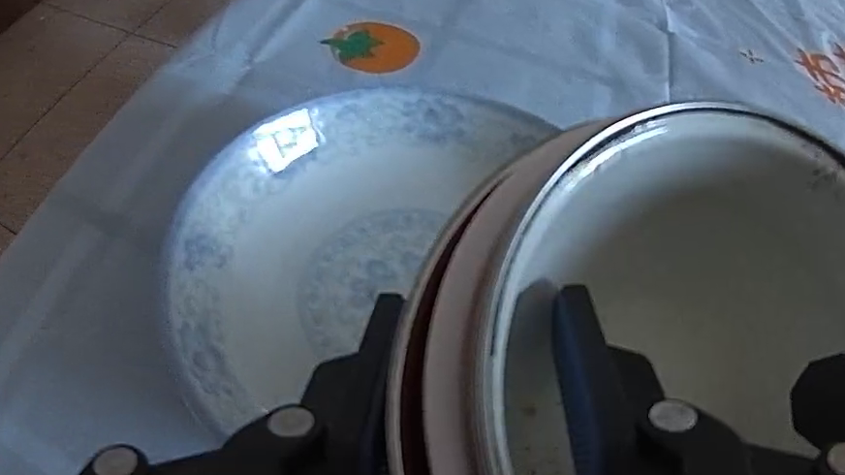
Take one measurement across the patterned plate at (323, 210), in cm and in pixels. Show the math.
True span: about 8.2 cm
Opposite edges: (235, 141), (395, 290)
Apparent span = sqrt((395 - 235)^2 + (290 - 141)^2) = 219 px
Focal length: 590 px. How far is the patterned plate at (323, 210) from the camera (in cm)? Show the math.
Distance from the camera = focal length * true span / apparent span = 590 * 8.2 / 219 = 22.1 cm
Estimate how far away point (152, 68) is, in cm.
146.7
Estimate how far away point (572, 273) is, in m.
0.108
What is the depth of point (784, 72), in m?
0.434
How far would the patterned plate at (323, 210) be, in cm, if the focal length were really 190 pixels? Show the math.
Distance from the camera = focal length * true span / apparent span = 190 * 8.2 / 219 = 7.1 cm
